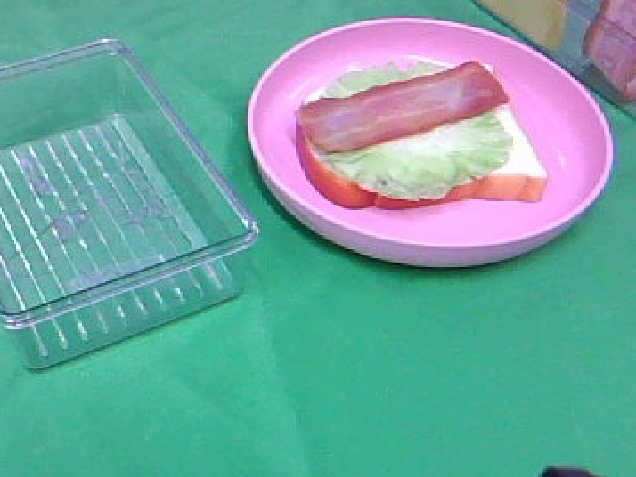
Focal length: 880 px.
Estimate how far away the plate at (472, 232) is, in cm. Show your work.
Real size ≈ 20.7 cm
Opposite edges: (250, 142), (611, 142)
Apparent size = 611 - 250 = 361 px
Distance from the camera = focal length * real size / apparent size = 880 * 20.7 / 361 = 50.5 cm
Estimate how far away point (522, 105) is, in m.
0.559
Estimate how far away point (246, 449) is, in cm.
41.1
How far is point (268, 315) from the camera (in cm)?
46.3
